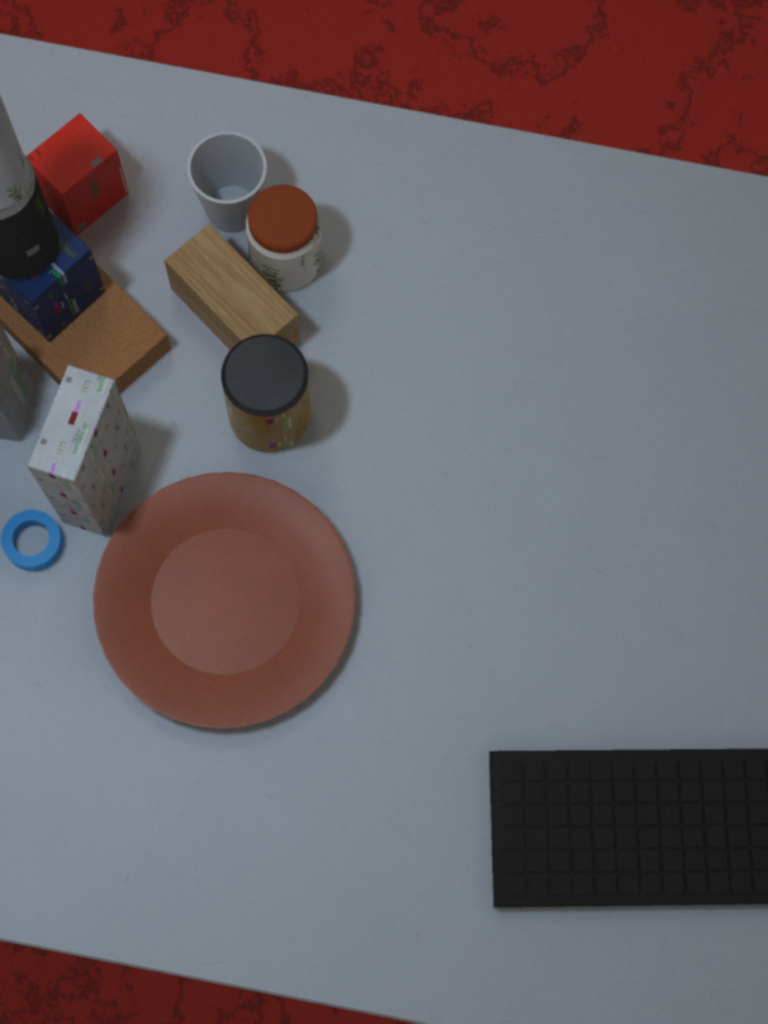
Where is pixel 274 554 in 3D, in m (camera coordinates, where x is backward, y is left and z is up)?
(-1.432, 0.097, -0.038)

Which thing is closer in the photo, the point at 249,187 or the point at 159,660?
the point at 159,660

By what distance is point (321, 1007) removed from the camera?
2041mm

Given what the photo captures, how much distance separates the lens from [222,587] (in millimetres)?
1423

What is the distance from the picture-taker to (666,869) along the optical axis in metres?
1.36

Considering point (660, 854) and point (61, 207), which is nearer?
point (660, 854)

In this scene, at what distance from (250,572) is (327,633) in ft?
0.29

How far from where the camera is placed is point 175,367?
1480mm

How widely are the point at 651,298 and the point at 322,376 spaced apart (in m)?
0.32

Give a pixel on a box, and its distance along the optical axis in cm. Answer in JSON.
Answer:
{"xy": [85, 450], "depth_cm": 127.5}

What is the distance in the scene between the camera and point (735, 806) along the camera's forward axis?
1.37 m

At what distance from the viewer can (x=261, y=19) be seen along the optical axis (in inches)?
94.77

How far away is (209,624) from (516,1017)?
42.0 cm

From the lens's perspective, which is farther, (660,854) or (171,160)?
(171,160)

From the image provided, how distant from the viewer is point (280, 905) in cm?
135.7

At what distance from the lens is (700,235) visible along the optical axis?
152.9 cm

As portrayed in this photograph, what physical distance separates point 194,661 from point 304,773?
0.14 m

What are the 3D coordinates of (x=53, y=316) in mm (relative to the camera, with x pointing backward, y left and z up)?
(-1408, 287, 170)
